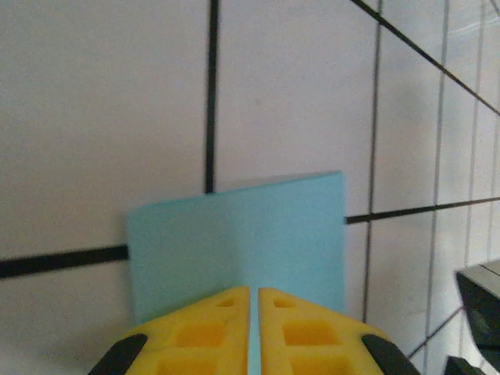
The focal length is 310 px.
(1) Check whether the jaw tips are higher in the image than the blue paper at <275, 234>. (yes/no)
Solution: No.
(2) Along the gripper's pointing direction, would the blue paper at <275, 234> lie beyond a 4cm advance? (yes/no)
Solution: No.
